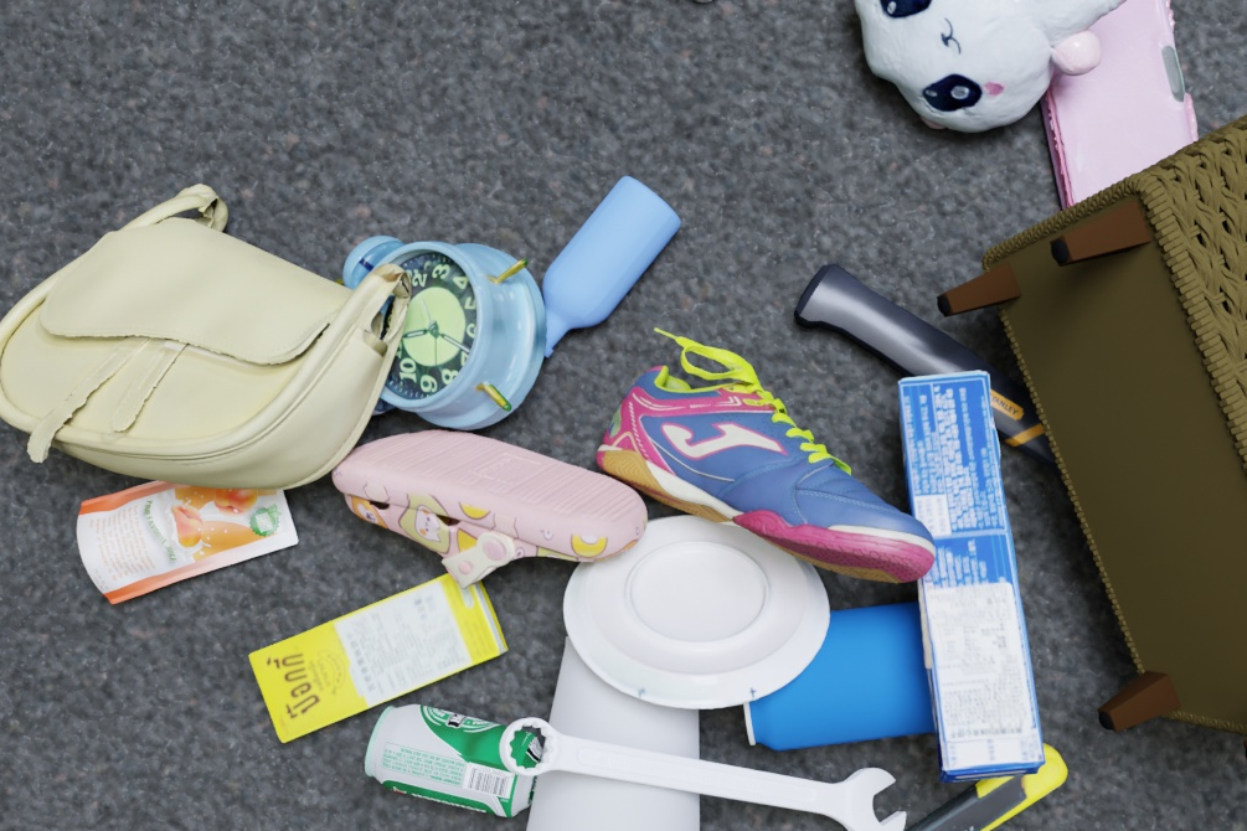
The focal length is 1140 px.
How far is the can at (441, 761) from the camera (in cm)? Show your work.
Opposite edges: (369, 742), (534, 782)
Real size ≈ 10.5 cm
Size in the image = sqrt((534 - 369)^2 + (782 - 742)^2) = 170 px
Distance = focal length * real size / size in the image = 1140 * 10.5 / 170 = 70.4 cm
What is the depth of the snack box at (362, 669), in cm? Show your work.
Opposite edges: (264, 701), (494, 608)
Real size ≈ 15.8 cm
Size in the image = sqrt((494 - 264)^2 + (701 - 608)^2) = 248 px
Distance = focal length * real size / size in the image = 1140 * 15.8 / 248 = 72.6 cm
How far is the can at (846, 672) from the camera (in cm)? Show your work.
Opposite edges: (742, 709), (928, 685)
Real size ≈ 11.4 cm
Size in the image = sqrt((928 - 742)^2 + (709 - 685)^2) = 188 px
Distance = focal length * real size / size in the image = 1140 * 11.4 / 188 = 69.1 cm
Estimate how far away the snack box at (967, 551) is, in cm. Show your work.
Opposite edges: (936, 374), (996, 776)
Real size ≈ 23.0 cm
Size in the image = sqrt((996 - 936)^2 + (776 - 374)^2) = 406 px
Distance = focal length * real size / size in the image = 1140 * 23.0 / 406 = 64.6 cm
